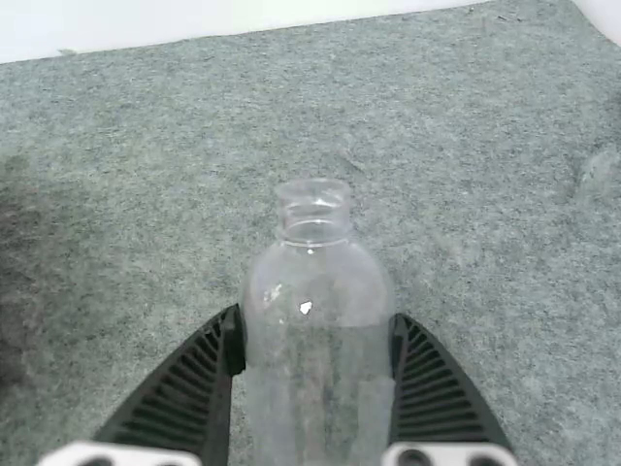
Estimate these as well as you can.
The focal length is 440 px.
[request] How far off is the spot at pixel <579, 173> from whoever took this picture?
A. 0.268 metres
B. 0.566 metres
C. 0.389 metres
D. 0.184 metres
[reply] A. 0.268 metres
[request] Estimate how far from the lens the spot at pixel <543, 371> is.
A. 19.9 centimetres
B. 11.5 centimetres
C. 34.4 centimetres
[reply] A. 19.9 centimetres
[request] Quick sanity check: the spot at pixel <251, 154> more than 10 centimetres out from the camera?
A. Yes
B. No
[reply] A. Yes
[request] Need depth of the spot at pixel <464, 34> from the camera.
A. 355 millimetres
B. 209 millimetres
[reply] A. 355 millimetres
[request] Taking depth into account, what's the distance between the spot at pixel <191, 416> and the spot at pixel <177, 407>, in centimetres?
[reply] 0.3 centimetres
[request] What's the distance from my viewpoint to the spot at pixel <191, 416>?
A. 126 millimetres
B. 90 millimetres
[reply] B. 90 millimetres
